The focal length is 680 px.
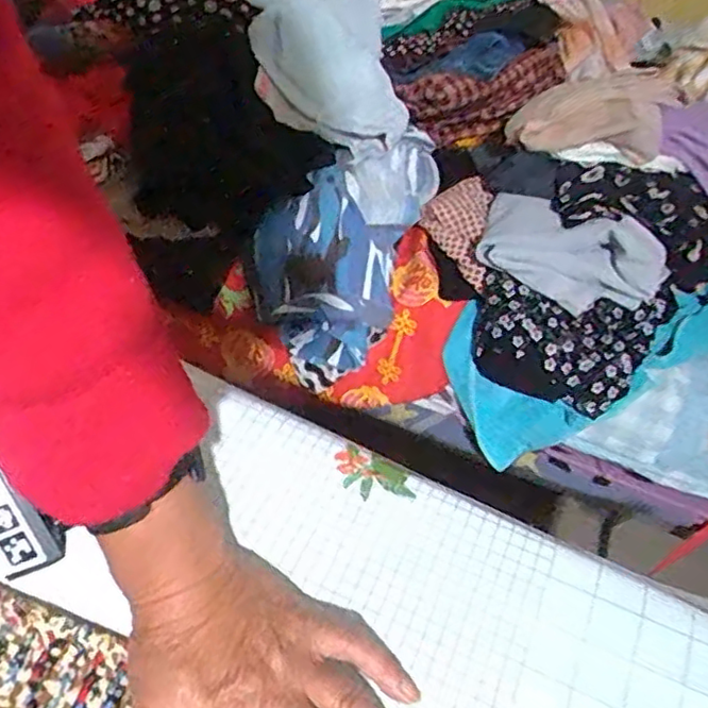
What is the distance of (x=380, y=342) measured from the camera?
2.362ft

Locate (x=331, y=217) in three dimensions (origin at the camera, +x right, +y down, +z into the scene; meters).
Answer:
(-0.023, -0.138, 0.687)

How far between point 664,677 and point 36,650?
0.333 metres

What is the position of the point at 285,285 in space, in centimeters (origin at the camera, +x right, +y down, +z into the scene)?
(-6.9, -6.9, 68.2)

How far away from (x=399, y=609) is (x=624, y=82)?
72.5 centimetres

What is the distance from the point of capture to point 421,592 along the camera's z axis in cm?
39.2

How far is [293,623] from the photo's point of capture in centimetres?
34.9

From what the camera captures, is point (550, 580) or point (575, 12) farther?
point (575, 12)

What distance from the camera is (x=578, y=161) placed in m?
0.700

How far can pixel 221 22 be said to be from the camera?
76.9 cm

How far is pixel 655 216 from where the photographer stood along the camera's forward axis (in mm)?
653

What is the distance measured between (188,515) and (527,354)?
15.71 inches

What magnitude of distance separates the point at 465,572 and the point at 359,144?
52.0cm

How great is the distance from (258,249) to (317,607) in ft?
1.407

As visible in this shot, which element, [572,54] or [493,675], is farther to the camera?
[572,54]

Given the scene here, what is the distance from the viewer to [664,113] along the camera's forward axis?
2.314 feet

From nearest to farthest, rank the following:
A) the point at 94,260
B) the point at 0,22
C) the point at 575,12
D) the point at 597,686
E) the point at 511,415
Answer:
the point at 0,22 < the point at 94,260 < the point at 597,686 < the point at 511,415 < the point at 575,12

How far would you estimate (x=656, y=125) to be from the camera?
67.1 cm

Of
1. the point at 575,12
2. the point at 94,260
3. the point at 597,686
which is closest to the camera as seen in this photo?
the point at 94,260

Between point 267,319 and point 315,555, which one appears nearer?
point 315,555

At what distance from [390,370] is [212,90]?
0.378 metres

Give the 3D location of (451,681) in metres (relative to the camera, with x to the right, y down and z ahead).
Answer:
(0.051, 0.173, 0.359)

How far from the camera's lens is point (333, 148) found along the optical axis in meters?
0.759
